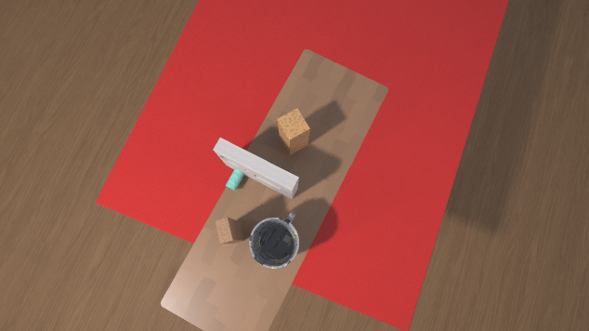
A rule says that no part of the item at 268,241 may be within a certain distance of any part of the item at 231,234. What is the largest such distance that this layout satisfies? 0.025 m
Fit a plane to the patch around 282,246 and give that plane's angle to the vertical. 90 degrees
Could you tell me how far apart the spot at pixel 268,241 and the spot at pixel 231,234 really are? 0.146 m
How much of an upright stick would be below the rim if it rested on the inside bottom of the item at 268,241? 0.109 m
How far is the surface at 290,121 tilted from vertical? 90 degrees
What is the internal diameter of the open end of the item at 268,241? 0.083 m
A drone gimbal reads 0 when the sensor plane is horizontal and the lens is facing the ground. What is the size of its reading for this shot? 12 degrees
